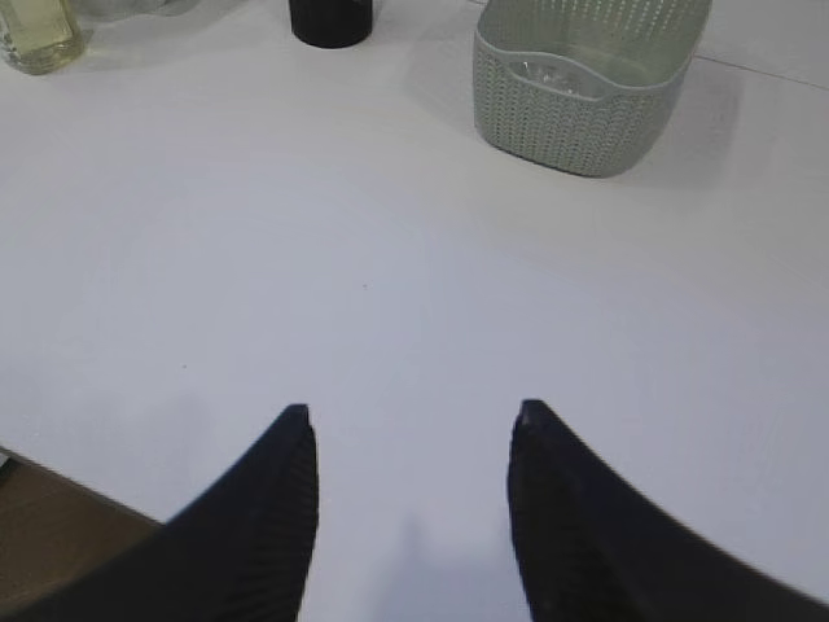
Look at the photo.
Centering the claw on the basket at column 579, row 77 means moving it 118 mm right and 25 mm up.
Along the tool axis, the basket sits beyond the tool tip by 339 mm.
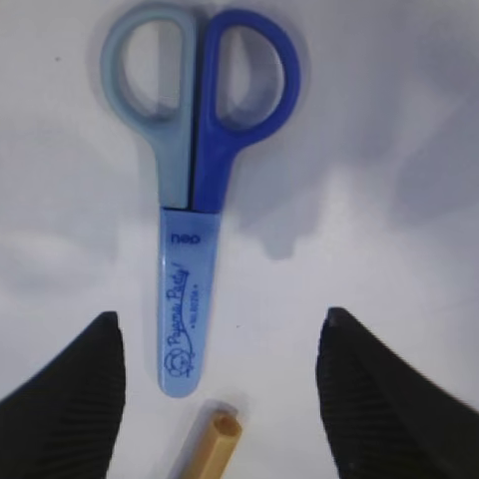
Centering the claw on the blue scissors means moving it 6 mm left and 28 mm up.
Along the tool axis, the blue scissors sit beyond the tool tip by 35 mm.
